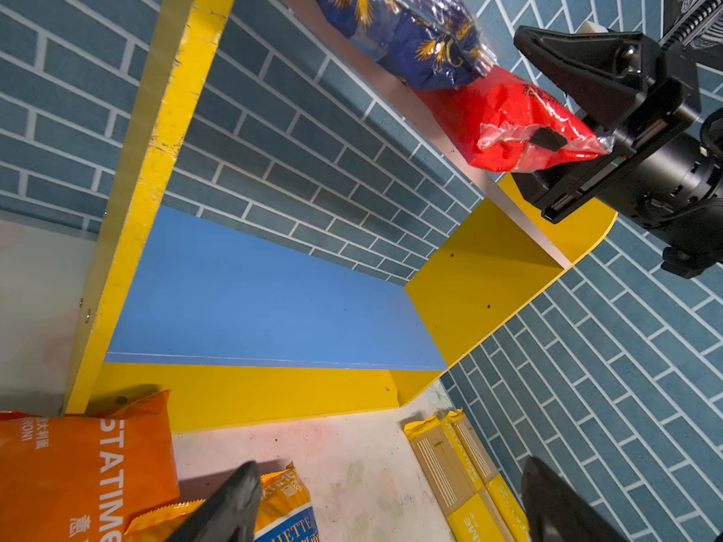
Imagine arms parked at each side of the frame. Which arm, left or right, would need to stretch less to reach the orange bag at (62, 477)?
left
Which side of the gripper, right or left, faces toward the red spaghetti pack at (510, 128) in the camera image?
right
